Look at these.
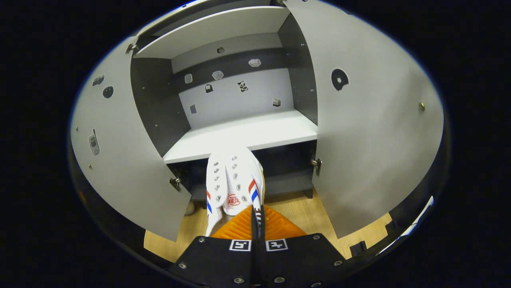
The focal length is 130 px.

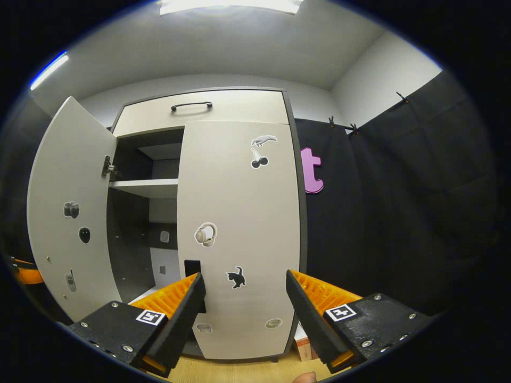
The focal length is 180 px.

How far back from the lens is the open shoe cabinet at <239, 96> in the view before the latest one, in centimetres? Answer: Approx. 51.7 centimeters.
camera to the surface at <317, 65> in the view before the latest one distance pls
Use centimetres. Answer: Approx. 19.5 centimeters.
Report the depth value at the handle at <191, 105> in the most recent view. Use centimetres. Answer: Approx. 41.1 centimeters.
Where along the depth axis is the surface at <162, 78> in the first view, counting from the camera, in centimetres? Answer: Approx. 34.4 centimeters.
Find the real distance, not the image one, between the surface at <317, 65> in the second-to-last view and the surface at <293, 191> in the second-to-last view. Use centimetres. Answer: Approx. 42.1 centimeters.
